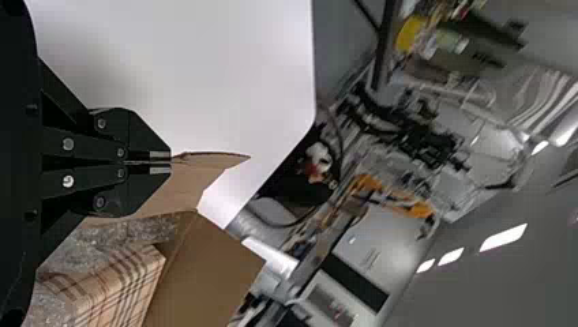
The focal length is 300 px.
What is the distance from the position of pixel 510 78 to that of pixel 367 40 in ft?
7.56

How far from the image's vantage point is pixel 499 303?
3627 millimetres

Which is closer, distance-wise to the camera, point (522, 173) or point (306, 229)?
point (522, 173)

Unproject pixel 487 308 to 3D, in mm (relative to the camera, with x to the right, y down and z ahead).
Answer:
(2575, 1908, 3801)

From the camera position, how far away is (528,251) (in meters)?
3.77

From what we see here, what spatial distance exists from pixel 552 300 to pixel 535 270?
630 mm

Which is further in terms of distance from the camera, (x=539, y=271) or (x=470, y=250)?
(x=470, y=250)

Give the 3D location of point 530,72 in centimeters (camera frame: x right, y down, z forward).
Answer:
(302.9, -112.5, 366.3)

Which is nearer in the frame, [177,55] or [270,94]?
[177,55]

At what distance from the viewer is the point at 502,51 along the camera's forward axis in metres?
3.53

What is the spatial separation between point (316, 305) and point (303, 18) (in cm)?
971.2

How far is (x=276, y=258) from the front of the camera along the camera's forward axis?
144.5 centimetres

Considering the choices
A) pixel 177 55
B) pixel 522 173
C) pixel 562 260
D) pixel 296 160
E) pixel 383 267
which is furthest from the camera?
pixel 383 267

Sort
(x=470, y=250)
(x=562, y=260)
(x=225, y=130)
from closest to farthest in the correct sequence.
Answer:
(x=225, y=130) → (x=562, y=260) → (x=470, y=250)

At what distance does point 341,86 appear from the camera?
284.3 cm

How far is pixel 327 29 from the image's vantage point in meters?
2.19

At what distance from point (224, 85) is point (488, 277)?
17.213ft

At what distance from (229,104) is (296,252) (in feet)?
15.96

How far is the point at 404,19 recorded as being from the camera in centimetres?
94.1

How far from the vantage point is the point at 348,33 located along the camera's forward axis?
8.026 ft

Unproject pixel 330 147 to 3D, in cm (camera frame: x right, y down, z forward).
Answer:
(16.5, -5.8, 118.3)

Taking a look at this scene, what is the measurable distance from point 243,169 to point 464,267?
19.675ft

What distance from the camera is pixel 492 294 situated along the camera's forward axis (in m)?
3.89
